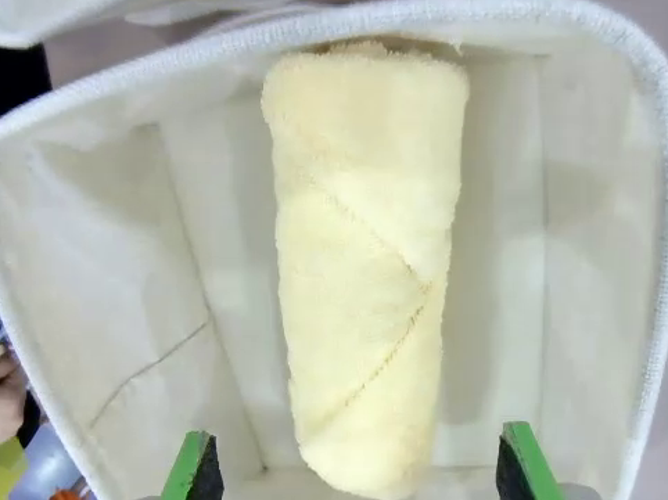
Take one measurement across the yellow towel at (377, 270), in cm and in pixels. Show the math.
Real size ≈ 7.1 cm
Edges: (278, 262), (448, 277)
Apparent size = √((448 - 278)² + (277 - 262)²) = 171 px
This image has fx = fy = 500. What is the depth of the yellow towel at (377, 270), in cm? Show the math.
Distance from the camera = focal length · real size / apparent size = 500 · 7.1 / 171 = 20.8 cm
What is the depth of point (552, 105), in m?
0.21
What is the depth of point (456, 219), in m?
0.25
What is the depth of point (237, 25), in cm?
22.1
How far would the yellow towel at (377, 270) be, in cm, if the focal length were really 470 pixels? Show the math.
Distance from the camera = focal length · real size / apparent size = 470 · 7.1 / 171 = 19.5 cm
